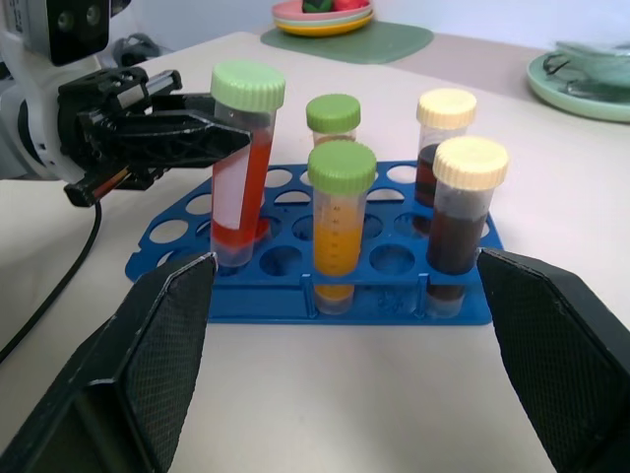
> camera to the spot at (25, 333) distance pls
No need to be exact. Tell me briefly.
Looks like 27 cm.
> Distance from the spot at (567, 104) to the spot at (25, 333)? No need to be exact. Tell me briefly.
That's roughly 56 cm.
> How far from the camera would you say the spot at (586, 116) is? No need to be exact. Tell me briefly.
It's 42 cm away.
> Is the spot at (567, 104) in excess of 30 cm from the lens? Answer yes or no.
Yes
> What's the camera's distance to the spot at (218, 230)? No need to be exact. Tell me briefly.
The camera is 23 cm from the spot at (218, 230).
